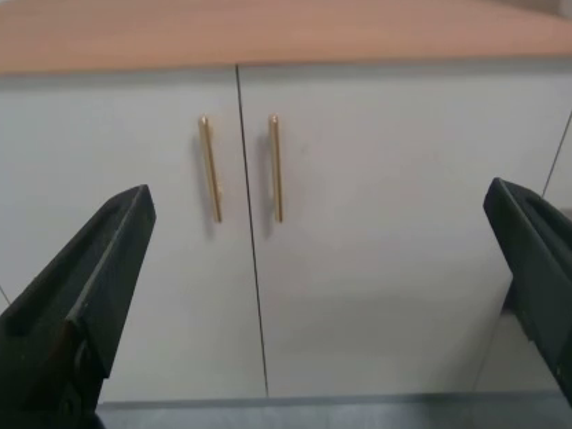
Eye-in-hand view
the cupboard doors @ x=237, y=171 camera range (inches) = 22
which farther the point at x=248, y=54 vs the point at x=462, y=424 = point at x=462, y=424
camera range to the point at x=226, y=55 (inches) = 19
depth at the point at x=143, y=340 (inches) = 30
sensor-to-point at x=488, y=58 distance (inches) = 19
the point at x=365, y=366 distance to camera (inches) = 32
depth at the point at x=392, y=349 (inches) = 31
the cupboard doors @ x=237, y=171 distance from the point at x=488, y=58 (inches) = 12
